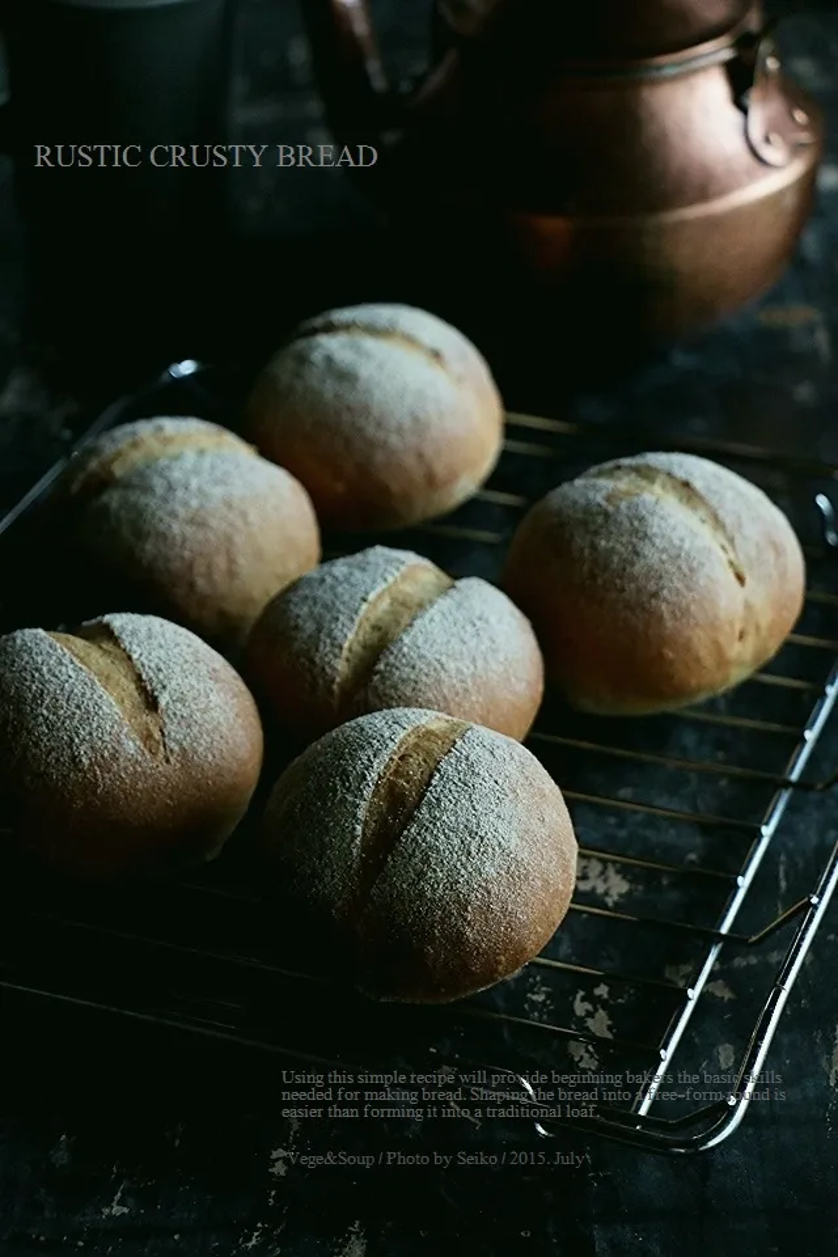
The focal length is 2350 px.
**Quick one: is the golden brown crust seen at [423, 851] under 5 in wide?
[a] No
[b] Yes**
[b]

